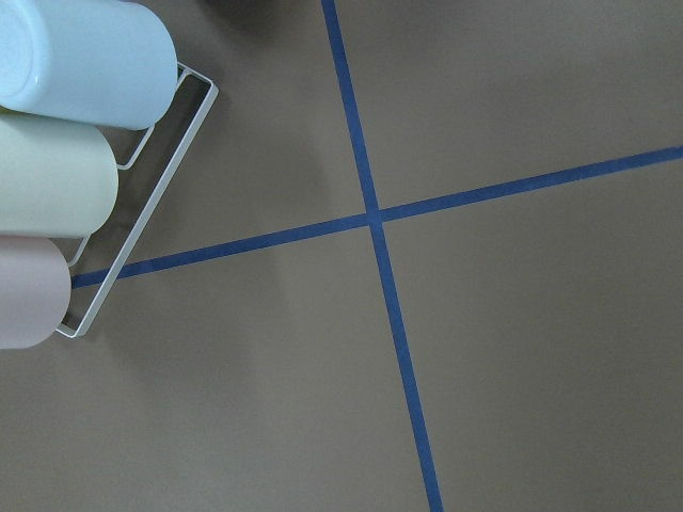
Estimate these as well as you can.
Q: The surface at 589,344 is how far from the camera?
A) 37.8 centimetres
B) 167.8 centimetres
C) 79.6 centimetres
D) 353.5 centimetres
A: A
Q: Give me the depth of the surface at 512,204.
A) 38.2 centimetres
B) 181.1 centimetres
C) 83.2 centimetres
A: A
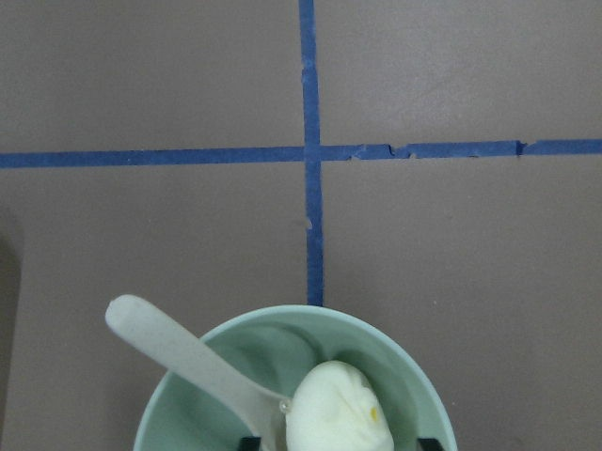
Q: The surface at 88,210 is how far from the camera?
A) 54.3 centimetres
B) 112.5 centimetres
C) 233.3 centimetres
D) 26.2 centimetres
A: D
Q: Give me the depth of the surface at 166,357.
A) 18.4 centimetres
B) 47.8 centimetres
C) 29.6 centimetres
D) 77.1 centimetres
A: A
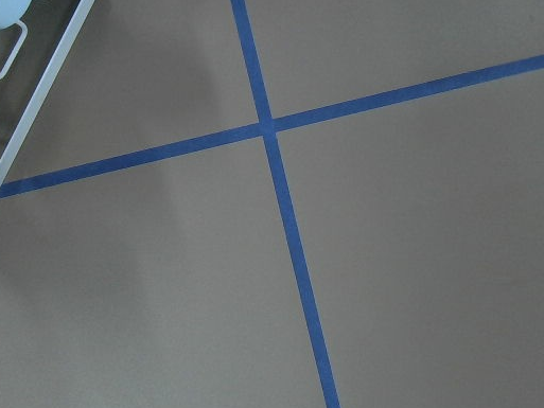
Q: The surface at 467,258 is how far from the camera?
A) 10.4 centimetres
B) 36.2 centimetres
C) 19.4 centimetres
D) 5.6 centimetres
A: B
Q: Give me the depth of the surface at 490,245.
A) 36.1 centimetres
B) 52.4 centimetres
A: A
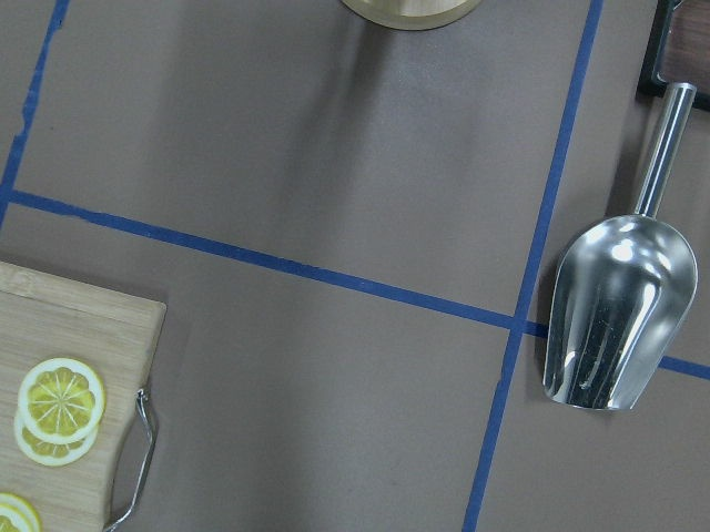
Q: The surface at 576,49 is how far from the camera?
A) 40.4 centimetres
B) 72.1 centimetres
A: A
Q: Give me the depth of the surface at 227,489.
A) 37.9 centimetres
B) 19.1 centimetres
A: A
